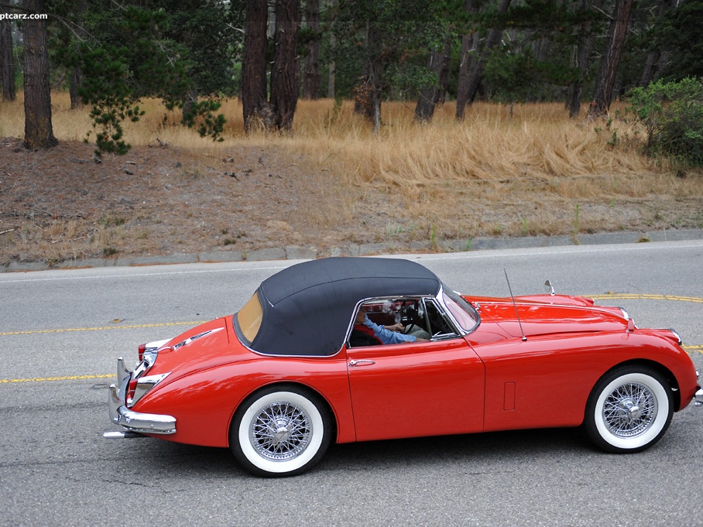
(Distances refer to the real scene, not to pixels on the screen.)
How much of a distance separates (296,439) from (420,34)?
19.0 metres

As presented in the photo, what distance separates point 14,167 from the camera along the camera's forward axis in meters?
15.4

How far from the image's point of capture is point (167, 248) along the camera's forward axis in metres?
12.9

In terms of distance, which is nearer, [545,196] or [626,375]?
[626,375]

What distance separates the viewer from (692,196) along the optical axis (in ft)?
48.6

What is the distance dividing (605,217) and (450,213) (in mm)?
3045

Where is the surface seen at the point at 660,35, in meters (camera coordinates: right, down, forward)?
(12.89, -9.51, 29.28)

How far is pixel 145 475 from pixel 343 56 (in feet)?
66.5

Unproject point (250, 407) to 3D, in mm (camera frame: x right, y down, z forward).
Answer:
(-644, 917, 4425)

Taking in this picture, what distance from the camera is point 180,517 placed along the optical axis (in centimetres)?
408

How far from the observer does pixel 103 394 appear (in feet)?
19.8

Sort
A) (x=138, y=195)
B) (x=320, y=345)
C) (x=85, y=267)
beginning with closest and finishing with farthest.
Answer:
(x=320, y=345) < (x=85, y=267) < (x=138, y=195)

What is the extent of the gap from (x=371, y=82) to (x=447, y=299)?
18669mm

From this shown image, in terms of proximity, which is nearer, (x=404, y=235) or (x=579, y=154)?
(x=404, y=235)

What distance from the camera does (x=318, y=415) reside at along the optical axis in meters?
4.49

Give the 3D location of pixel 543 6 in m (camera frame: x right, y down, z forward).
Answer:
(6.46, -8.63, 23.49)

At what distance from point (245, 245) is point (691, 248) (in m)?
7.84

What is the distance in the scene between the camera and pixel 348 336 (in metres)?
4.62

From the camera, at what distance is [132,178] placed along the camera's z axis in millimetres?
15664

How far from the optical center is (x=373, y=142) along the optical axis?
1771 centimetres

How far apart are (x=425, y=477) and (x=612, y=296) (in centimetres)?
522

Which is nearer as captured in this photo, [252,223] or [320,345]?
[320,345]

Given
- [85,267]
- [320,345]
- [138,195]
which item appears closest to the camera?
[320,345]
